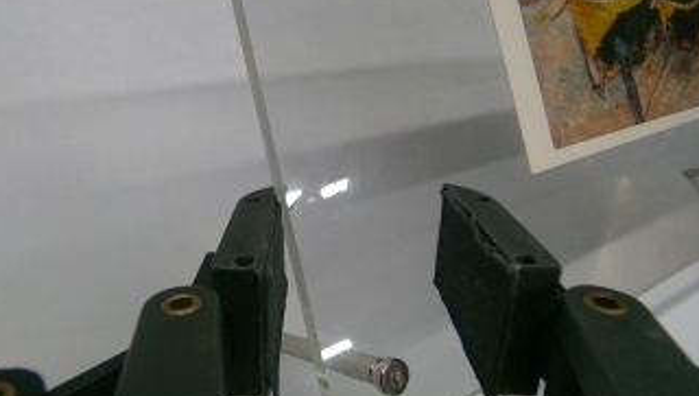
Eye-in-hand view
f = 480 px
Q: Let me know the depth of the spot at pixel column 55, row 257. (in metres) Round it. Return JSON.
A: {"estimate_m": 0.15}
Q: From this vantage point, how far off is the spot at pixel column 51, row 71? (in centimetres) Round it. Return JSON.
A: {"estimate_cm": 20}
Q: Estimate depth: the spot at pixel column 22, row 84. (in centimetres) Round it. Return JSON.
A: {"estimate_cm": 19}
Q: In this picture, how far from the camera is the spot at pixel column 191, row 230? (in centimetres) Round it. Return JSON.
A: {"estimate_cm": 17}
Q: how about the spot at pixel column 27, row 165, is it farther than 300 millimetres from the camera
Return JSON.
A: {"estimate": false}
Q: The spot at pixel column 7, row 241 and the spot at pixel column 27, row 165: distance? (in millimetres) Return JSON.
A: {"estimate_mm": 35}
